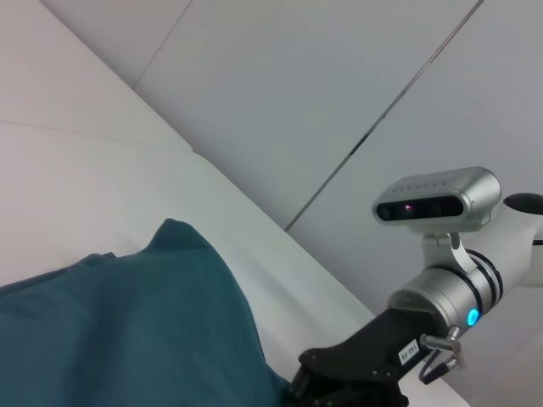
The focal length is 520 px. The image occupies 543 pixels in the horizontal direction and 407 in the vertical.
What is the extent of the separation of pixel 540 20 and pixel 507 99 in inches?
4.57

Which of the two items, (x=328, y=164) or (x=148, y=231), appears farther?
(x=328, y=164)

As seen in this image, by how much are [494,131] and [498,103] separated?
0.041 metres

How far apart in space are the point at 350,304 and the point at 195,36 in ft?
1.735

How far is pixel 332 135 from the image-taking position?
84.3cm

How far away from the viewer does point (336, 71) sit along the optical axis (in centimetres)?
83.4

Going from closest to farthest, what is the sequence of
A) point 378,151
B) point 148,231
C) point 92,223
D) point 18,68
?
point 92,223, point 148,231, point 18,68, point 378,151

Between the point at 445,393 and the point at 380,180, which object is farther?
the point at 380,180

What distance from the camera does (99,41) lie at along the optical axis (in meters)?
0.969

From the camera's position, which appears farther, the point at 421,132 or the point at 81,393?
the point at 421,132

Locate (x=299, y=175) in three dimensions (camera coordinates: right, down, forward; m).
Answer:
(0.057, -0.052, 0.863)

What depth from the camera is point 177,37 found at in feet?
3.015

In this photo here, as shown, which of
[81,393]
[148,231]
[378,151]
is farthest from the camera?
[378,151]

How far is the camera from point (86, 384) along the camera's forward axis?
270 millimetres

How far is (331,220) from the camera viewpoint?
33.51 inches

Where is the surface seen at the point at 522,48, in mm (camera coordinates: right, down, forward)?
(368, -228, 748)

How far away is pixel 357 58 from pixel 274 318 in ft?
1.548

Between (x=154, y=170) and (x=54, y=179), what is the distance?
0.658ft

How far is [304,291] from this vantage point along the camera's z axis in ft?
2.199

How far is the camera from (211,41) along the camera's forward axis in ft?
2.948

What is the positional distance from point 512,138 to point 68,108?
0.614 meters

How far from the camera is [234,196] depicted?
813 millimetres

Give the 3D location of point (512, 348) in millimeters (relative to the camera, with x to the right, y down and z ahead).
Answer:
(365, 211, 774)
